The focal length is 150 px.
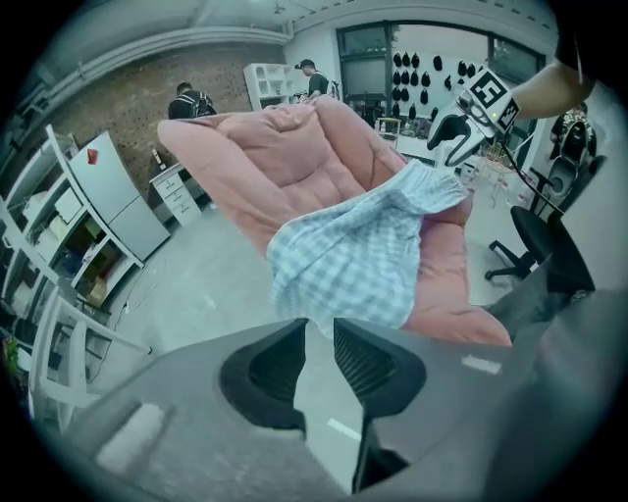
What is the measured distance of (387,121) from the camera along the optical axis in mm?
1900

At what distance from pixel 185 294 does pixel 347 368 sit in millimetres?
1404

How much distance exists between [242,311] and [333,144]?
1.014 metres

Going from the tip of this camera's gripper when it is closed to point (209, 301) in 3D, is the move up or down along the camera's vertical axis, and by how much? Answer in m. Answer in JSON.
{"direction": "down", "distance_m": 0.350}

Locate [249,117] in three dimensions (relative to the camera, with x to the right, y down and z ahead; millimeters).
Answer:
(-151, -288, 252)

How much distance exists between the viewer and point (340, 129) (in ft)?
1.517

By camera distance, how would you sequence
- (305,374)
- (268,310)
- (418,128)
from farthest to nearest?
(418,128) → (268,310) → (305,374)

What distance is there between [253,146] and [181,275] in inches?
57.64

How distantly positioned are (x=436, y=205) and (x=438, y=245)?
16.9cm

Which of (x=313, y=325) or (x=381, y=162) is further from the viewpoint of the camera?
(x=313, y=325)

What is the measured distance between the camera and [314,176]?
43.2 centimetres

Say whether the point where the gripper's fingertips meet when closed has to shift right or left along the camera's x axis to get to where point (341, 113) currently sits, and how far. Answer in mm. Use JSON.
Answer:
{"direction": "right", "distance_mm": 84}

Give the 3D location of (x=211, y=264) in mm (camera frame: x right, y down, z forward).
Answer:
(-921, 164, 1125)

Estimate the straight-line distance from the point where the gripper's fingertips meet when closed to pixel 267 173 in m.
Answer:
0.314

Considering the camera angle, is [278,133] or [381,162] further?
[381,162]

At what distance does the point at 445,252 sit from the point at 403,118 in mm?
3000

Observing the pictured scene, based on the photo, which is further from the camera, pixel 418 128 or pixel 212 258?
pixel 418 128

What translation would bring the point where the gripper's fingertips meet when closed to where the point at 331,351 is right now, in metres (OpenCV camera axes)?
(0.061, 0.476, 0.533)

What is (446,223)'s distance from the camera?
18.83 inches

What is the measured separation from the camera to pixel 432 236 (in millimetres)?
484

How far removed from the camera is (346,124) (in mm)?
452

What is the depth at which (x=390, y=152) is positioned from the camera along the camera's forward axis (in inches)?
18.34

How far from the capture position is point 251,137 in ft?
0.855

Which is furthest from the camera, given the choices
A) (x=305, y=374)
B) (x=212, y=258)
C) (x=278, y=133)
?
(x=212, y=258)

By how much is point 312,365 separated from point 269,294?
0.490 meters

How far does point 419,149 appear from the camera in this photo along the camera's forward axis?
79.45 inches

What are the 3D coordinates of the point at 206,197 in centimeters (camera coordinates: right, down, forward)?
(-193.6, -84.1, 217.3)
